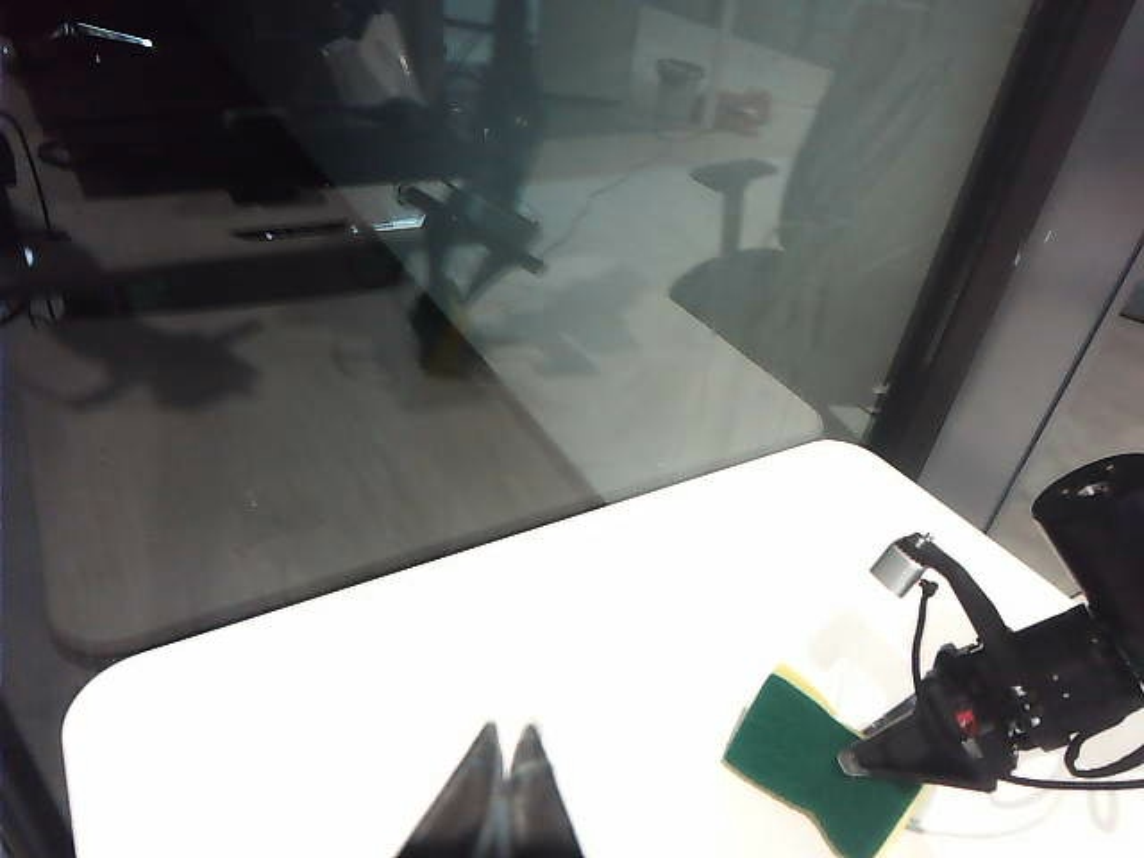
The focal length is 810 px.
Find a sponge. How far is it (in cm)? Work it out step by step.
Location: (814, 760)
Edges: (790, 807), (851, 730)
Apparent span = √((851 - 790)² + (807 - 730)²) = 98 px
Physical span ≈ 6.2 cm
Depth = focal length × physical span / apparent span = 810 × 6.2 / 98 = 51.2 cm
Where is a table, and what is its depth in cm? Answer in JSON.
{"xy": [449, 646], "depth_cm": 57.7}
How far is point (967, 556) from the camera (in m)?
0.723
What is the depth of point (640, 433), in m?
0.718
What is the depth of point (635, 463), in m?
0.736
